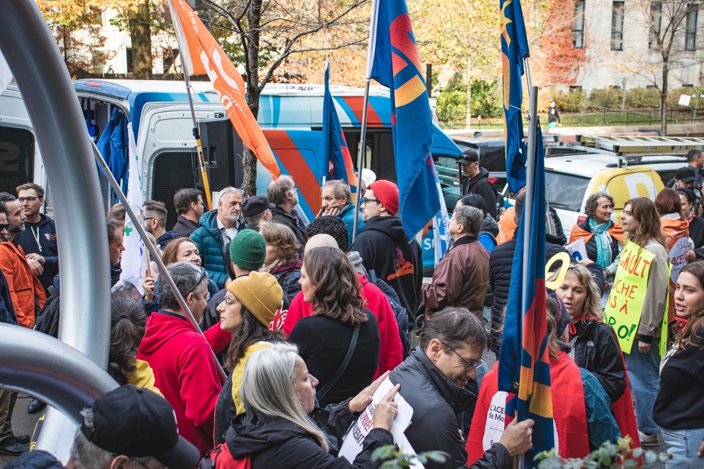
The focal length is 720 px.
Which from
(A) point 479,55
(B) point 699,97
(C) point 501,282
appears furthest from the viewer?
(B) point 699,97

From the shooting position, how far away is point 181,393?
140 inches

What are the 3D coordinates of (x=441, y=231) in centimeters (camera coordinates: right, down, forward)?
(108, -3, 871)

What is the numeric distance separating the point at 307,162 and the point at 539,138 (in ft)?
24.3

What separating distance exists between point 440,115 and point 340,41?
17.8 metres

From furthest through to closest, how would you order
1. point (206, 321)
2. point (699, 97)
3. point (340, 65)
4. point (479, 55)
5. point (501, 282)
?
1. point (699, 97)
2. point (479, 55)
3. point (340, 65)
4. point (501, 282)
5. point (206, 321)

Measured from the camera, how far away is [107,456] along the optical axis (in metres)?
2.04

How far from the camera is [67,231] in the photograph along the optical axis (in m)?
1.88

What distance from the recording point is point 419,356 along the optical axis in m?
2.97

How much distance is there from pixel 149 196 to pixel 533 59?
23.0 meters

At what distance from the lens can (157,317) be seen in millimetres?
3840

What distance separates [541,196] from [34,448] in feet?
7.43

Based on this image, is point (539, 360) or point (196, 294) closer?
point (539, 360)

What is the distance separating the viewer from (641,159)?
36.3 feet

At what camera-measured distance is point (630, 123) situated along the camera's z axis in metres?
34.2

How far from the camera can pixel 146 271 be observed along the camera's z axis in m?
5.31

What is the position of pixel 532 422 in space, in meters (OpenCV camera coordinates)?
(0.76, 0.79, 3.02)

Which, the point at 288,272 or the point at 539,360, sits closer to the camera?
the point at 539,360

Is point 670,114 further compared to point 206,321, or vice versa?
point 670,114

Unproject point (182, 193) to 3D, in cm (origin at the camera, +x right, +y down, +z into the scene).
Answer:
(-167, -40, 711)

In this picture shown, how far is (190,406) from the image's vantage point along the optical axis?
353 centimetres

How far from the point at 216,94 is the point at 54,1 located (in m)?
7.80

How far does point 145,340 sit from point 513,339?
6.06 feet
